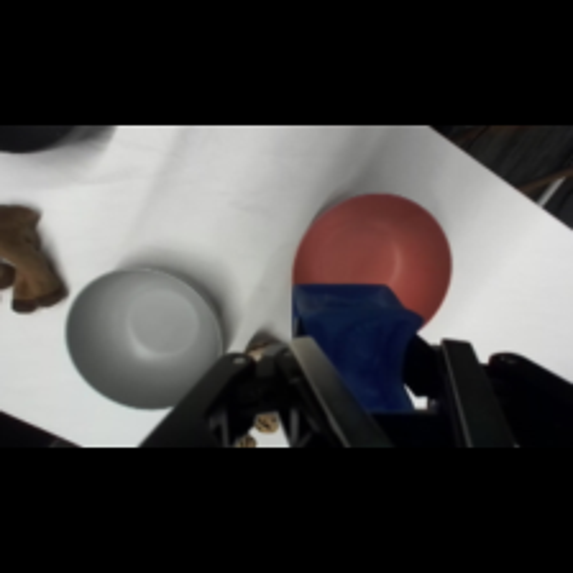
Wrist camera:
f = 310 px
est. distance the cube at <351, 344> to the pink bowl at <397, 249> - 28 cm.
the grey bowl at <144, 333> ↔ the surface at <170, 280> distance - 8 cm.
the cube at <351, 344> camera depth - 13 cm.
distance from camera to the grey bowl at <144, 333> - 40 cm.
the pink bowl at <397, 249> distance from lens - 38 cm.
dist the surface at <428, 147> to the surface at <80, 269> - 44 cm.
the surface at <80, 269> depth from viewpoint - 38 cm.
